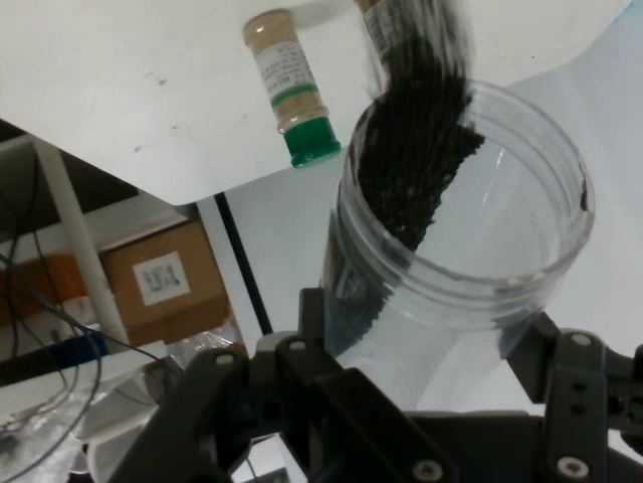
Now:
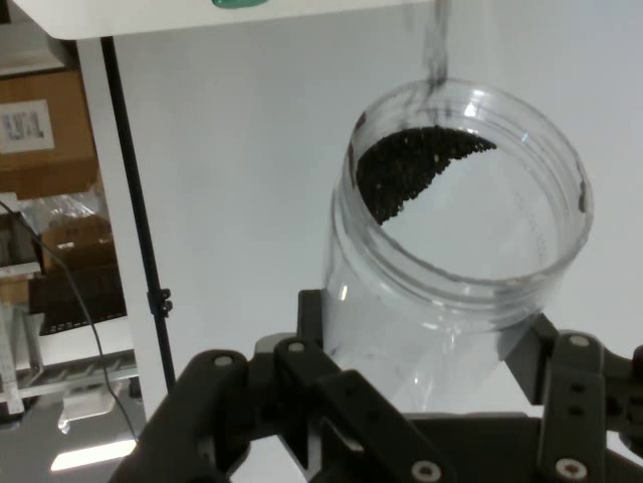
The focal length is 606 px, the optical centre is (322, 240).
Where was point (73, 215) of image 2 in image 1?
[214, 348]
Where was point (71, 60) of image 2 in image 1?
[193, 213]
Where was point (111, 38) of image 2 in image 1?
[223, 195]
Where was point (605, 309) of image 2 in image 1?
out of view
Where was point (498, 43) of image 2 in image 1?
[581, 104]
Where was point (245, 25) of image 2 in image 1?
hidden
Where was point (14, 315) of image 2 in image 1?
hidden
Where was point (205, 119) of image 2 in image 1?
[314, 238]
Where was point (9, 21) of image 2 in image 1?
[137, 193]
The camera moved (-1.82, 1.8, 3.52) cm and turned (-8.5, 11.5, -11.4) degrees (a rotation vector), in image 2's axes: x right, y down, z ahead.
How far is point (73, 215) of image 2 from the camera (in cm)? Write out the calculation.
Match in image 1: (214, 348)
Lens distortion: small
Corrected for the turn = (214, 348) rotated by (8.5, -11.5, 11.4) degrees = (73, 224)
Shift in y = 224 - 215 = 9 px, too small to triangulate
Depth by eye: about 134.0 cm
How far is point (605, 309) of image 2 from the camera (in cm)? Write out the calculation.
Match in image 1: out of view, so can't triangulate
Depth by eye: about 111.7 cm
